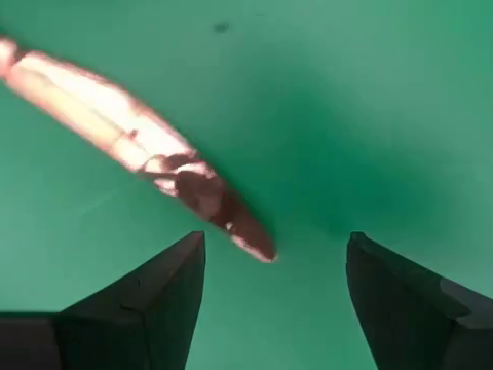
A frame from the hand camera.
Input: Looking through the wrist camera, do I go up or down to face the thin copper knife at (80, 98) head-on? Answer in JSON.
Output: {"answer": "up"}
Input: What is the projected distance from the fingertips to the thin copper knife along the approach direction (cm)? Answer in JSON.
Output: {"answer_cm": 2.4}
